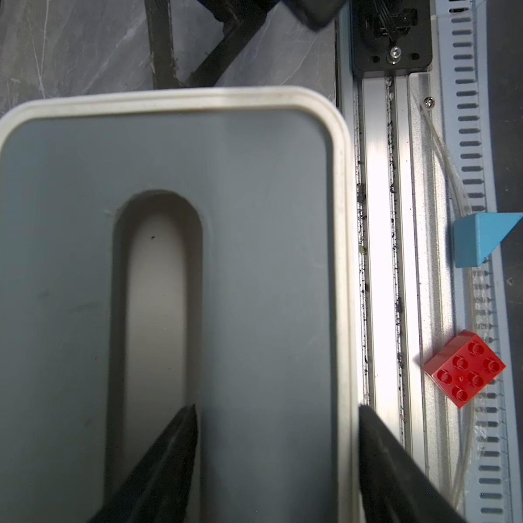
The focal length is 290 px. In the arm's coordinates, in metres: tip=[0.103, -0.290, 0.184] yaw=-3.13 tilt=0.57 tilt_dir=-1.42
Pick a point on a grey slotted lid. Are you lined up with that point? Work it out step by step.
Grey slotted lid: pixel (265, 226)
Where the gripper would land: (277, 422)
Offset right in the image ≈ -0.002 m
Offset up in the image ≈ 0.058 m
Image right, in the arm's axes = (cos(yaw), sin(yaw)) = (cos(-3.13), sin(-3.13)) = (-1.000, -0.012)
Image up, in the arm's axes = (-sin(yaw), cos(yaw)) = (0.012, -1.000)
Move = offset right * image right + offset up * image up = -0.002 * (-1.000, -0.012) + 0.058 * (0.012, -1.000) = (0.003, -0.058) m
Target = tip + move = (0.103, -0.290) + (0.003, -0.058) = (0.106, -0.348) m
Distance to move = sqrt(0.003^2 + (-0.058)^2) = 0.058 m
Lined up (within 0.02 m)? 0.058 >= 0.02, so no
